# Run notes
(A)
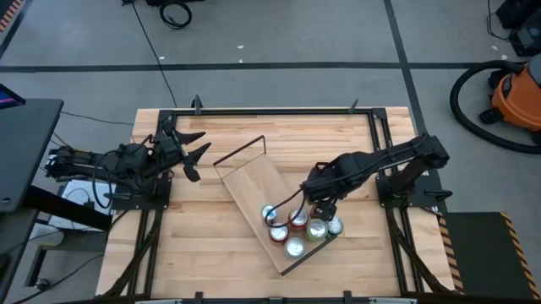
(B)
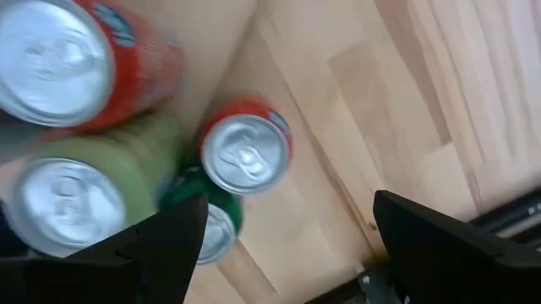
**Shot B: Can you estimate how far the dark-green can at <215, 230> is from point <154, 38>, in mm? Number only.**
127

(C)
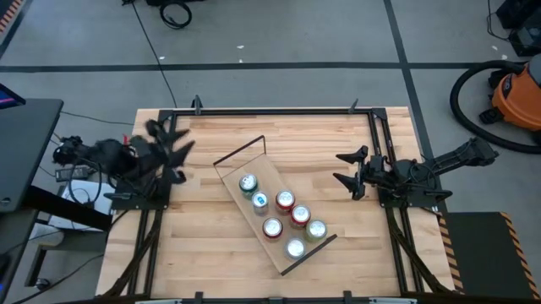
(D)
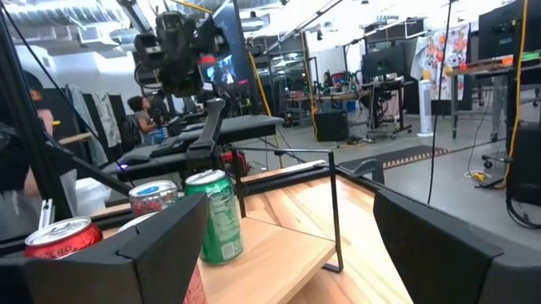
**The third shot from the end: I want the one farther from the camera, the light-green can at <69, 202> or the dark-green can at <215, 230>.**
dark-green can

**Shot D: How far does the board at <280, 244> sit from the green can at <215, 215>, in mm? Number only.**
113

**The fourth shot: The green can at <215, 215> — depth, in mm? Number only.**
360

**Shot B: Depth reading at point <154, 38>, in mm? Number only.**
161

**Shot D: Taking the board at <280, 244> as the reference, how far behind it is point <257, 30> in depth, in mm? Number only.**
4538

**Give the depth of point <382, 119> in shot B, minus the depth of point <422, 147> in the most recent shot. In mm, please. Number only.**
-3330

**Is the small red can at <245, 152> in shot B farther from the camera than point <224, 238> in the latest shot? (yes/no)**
no

